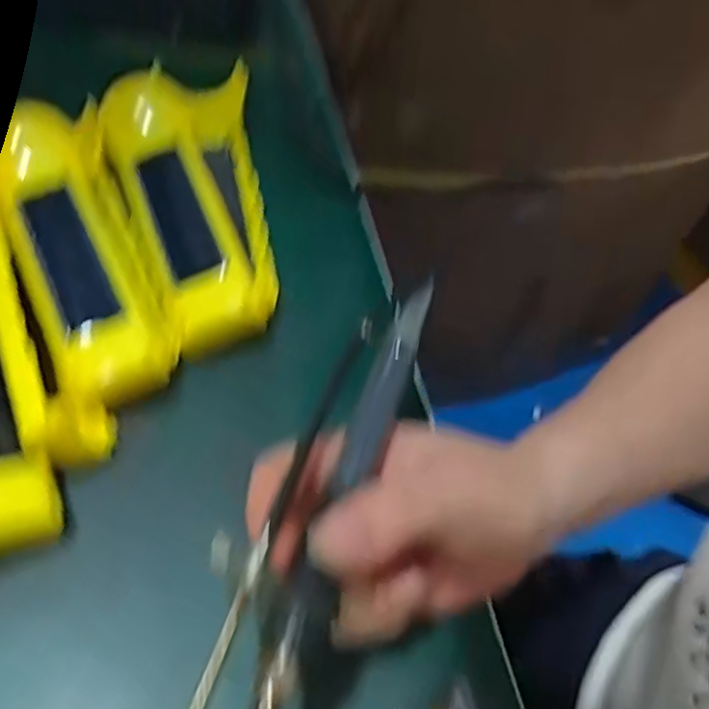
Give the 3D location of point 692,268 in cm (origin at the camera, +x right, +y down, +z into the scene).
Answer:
(62.2, -15.9, 133.2)

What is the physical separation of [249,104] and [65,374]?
195 mm

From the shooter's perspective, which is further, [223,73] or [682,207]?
[682,207]

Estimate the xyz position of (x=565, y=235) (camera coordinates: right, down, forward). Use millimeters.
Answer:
(355, -200, 1213)

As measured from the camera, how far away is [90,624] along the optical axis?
28.4 centimetres

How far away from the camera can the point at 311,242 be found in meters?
0.37

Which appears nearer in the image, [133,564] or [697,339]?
[133,564]

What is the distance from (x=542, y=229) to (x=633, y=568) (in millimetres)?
865

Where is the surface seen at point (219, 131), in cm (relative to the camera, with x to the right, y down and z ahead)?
(-7.9, -12.9, 42.0)

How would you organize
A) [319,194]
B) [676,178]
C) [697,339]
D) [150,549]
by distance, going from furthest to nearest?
1. [676,178]
2. [319,194]
3. [697,339]
4. [150,549]

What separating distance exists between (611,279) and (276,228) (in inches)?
44.48

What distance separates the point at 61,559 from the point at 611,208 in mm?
993

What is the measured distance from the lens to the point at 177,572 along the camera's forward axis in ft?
0.98

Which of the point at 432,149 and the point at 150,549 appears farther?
the point at 432,149

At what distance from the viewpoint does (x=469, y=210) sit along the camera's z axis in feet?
3.88

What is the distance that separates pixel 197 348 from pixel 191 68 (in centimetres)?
22.1

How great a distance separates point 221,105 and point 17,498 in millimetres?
256

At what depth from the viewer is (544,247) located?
125.3 cm

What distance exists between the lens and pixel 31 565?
0.928 ft

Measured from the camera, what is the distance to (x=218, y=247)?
0.34 meters

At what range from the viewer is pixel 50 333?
31.4cm

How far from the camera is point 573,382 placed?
1.36 meters

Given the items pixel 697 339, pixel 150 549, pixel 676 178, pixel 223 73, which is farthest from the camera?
pixel 676 178
